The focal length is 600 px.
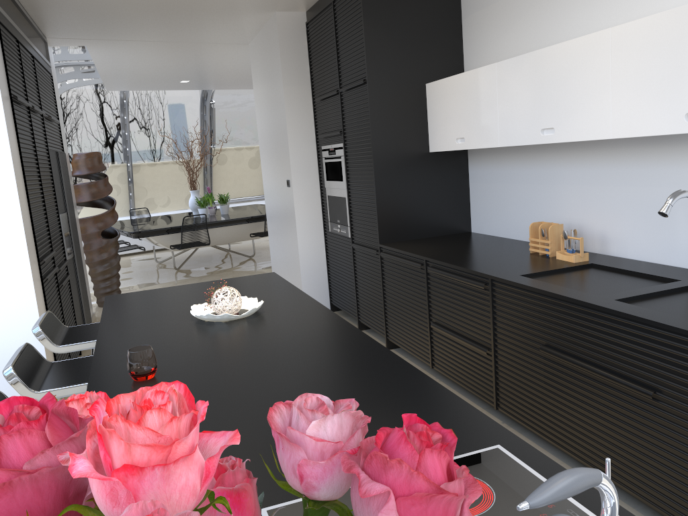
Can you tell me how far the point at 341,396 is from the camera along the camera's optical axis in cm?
173

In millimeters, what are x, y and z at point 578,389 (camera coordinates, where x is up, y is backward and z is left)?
(-582, -2638, -1040)

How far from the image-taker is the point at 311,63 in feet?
18.3

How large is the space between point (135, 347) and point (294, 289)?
1279 millimetres

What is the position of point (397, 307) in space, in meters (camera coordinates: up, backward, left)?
(-0.37, -4.45, -0.40)

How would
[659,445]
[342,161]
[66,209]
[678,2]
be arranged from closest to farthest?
[659,445] → [678,2] → [342,161] → [66,209]

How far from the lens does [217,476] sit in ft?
1.25

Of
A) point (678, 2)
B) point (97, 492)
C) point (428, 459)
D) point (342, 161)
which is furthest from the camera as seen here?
point (342, 161)

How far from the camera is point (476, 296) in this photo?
3.36m

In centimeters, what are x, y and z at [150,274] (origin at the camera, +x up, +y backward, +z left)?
(-25, -916, 297)

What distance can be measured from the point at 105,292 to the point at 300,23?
12.7 feet

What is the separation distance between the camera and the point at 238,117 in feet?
40.5

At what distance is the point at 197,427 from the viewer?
0.80 feet

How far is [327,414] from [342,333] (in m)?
2.03

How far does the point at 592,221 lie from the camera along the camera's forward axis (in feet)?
11.6

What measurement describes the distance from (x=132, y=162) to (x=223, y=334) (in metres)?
9.65

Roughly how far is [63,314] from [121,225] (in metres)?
5.02

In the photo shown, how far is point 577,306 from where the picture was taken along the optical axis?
101 inches

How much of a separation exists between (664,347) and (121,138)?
427 inches

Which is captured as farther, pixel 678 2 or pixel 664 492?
pixel 678 2

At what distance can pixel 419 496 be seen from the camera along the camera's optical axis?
27 cm

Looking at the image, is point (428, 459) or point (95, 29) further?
point (95, 29)

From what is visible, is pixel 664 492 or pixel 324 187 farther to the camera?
pixel 324 187
